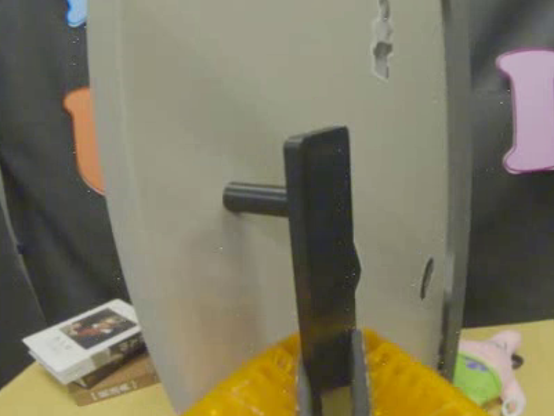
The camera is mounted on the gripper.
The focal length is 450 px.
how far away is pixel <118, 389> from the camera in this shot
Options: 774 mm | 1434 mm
774 mm
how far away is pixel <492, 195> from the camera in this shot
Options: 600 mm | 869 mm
869 mm
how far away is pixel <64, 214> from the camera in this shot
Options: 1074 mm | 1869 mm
1074 mm
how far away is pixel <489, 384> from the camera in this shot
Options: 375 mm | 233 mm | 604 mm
604 mm
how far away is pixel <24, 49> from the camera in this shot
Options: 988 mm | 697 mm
988 mm
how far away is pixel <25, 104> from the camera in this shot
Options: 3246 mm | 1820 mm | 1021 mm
1021 mm
